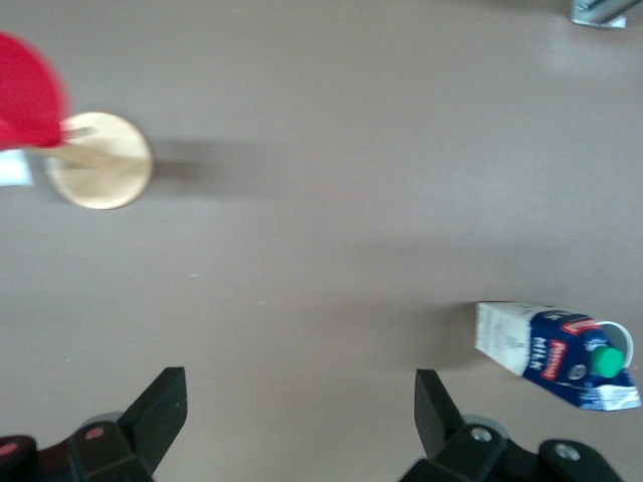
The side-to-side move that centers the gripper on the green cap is 11.8 inches right.
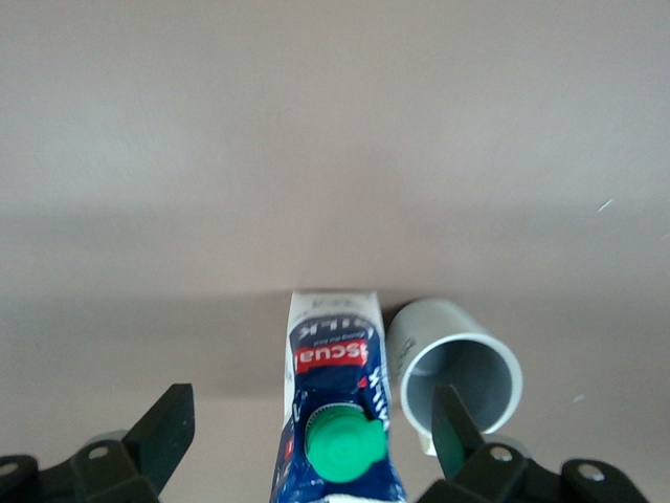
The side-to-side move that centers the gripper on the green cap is 0.5 inches right.
